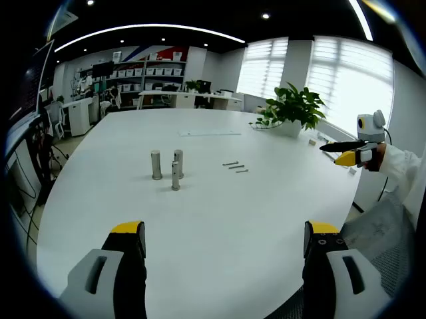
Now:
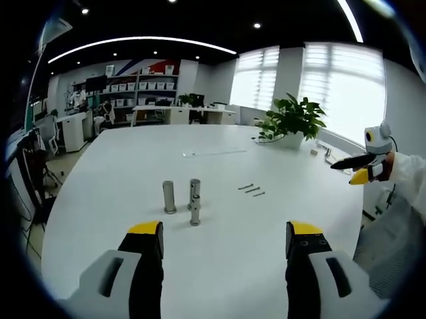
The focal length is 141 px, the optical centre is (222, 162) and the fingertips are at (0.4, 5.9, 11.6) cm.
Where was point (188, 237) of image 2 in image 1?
[166, 199]
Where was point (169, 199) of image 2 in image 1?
[156, 167]
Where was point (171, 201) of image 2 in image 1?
[158, 169]
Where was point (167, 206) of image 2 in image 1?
[154, 173]
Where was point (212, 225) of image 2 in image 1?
[190, 191]
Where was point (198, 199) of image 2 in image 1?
[179, 165]
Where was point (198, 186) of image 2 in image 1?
[180, 155]
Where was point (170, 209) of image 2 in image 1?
[156, 175]
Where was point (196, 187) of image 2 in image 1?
[179, 156]
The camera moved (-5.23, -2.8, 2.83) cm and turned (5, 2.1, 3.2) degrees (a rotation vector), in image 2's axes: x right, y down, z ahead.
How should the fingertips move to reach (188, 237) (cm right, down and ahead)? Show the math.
Match in image 1: (166, 199)
Lens distortion: large, but it mostly cancels out here
Corrected for the turn = (166, 199) rotated by (-5, -2.1, -3.2) degrees = (161, 217)
Disparity in x = 161 − 188 = -27 px
Pixels from centre = 161 − 222 = -61 px
Depth = (focal length × move right − pixels from centre × move ahead) / disparity = (141 × (-5.23) − (-61) × 2.83) / (-27) = (-737.43 − (-172.63)) / (-27) = -564.8 / (-27) = 20.9 cm
Right of the camera ≈ -5.8 cm
Down from the camera ≈ 12.7 cm
Offset = (right, down, depth) − fingertips = (-5.8, 12.7, 20.9) − (0.4, 5.9, 11.6) = (-6.2, 6.8, 9.3) cm
Would closing now pinch that exact spot? no
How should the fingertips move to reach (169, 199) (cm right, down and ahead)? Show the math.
Match in image 1: (156, 167)
Lens distortion: too large to triangulate
Depth ≈ 23.7 cm
Right of the camera ≈ -9.5 cm
Down from the camera ≈ 6.7 cm
Offset = (right, down, depth) − fingertips = (-9.5, 6.7, 23.7) − (0.4, 5.9, 11.6) = (-9.9, 0.8, 12.1) cm
Would closing now pinch that exact spot? no
